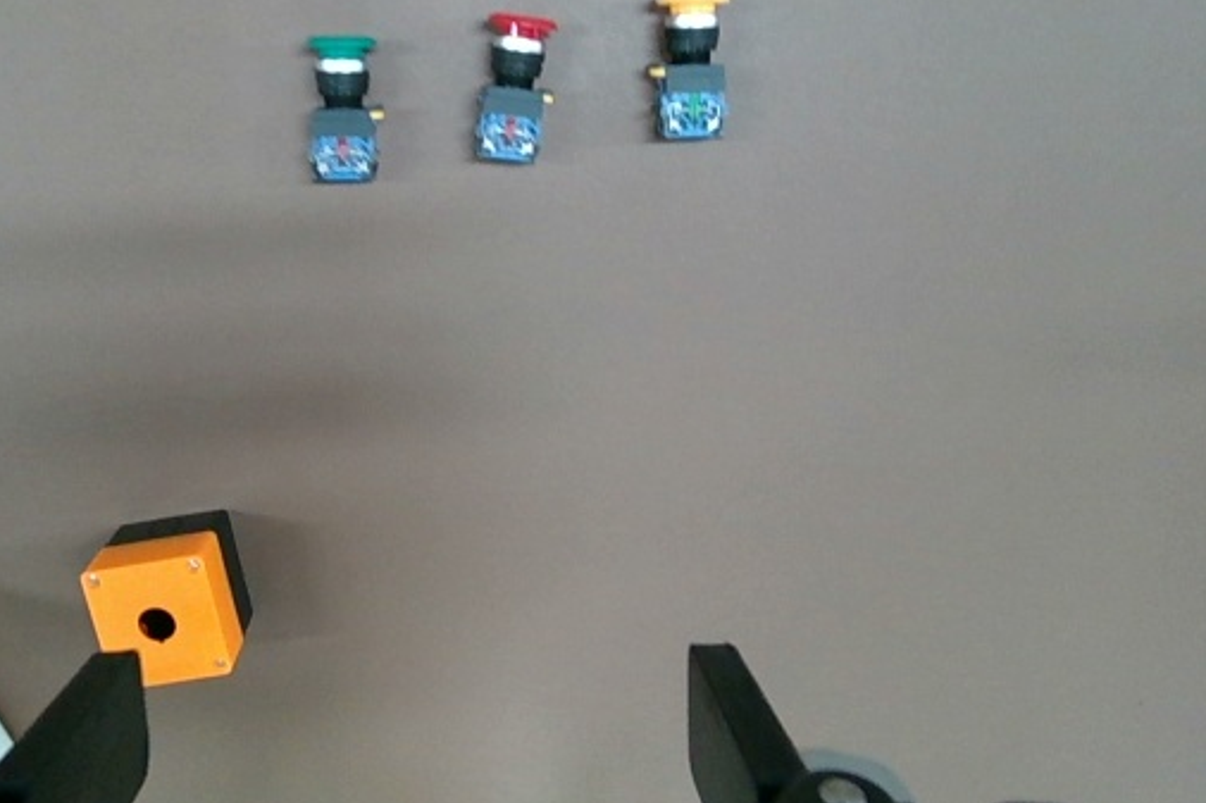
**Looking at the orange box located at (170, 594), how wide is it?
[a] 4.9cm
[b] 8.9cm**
b

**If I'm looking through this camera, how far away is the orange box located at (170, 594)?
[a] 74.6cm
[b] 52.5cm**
b

